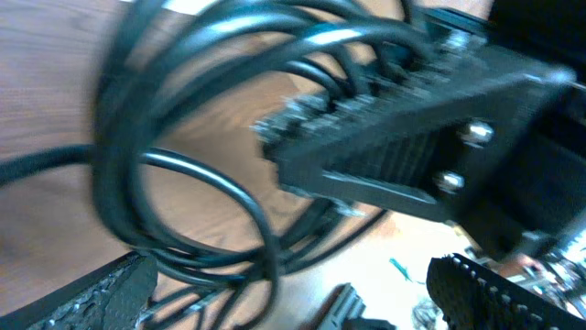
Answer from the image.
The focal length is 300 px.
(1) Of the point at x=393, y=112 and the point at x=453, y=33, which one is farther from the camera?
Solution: I'd go with the point at x=453, y=33.
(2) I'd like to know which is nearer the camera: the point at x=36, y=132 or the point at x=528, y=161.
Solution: The point at x=528, y=161, it seems.
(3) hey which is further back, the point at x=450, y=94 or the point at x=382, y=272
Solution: Farther: the point at x=382, y=272
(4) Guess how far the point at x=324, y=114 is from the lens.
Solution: Roughly 95 millimeters.
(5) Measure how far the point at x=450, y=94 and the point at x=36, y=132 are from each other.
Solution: Looks like 471 millimeters.
